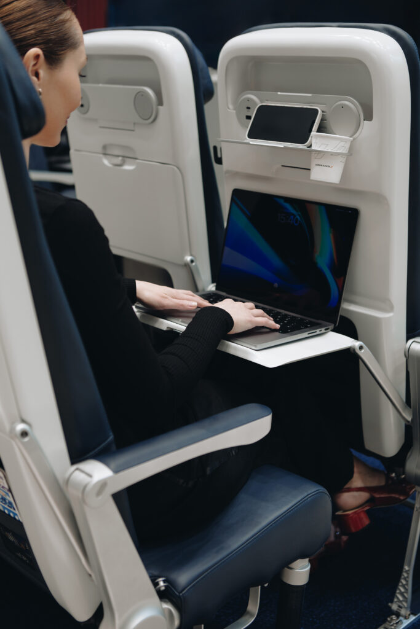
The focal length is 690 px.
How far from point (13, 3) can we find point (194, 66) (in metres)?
0.80

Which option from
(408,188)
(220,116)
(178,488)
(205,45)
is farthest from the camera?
(205,45)

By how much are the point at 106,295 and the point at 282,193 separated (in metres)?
0.75

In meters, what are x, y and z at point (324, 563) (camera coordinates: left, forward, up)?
(-0.30, 1.79, -0.65)

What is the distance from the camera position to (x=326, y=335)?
4.69ft

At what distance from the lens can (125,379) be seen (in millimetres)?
1029

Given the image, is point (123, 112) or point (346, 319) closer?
point (346, 319)

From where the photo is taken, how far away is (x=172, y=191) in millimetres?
1864

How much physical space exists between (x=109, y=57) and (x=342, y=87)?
76 centimetres

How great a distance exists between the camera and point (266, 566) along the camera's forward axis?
1.10m

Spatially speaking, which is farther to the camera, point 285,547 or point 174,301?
point 174,301

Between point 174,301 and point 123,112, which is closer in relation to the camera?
point 174,301

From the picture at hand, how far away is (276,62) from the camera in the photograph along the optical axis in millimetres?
1538

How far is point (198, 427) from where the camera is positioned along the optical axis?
0.97 m

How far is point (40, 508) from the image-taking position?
2.94ft

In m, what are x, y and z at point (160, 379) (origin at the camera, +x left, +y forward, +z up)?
(0.08, 1.06, -0.10)

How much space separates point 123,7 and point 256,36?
6.59ft

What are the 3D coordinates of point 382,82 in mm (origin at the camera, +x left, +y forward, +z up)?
(-319, 1272, 430)

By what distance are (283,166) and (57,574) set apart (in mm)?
1008

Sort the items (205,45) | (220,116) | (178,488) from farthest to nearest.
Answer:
1. (205,45)
2. (220,116)
3. (178,488)

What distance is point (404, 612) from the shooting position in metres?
1.51

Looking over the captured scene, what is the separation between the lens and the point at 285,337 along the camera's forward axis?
1376 millimetres

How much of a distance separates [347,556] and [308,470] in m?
0.46
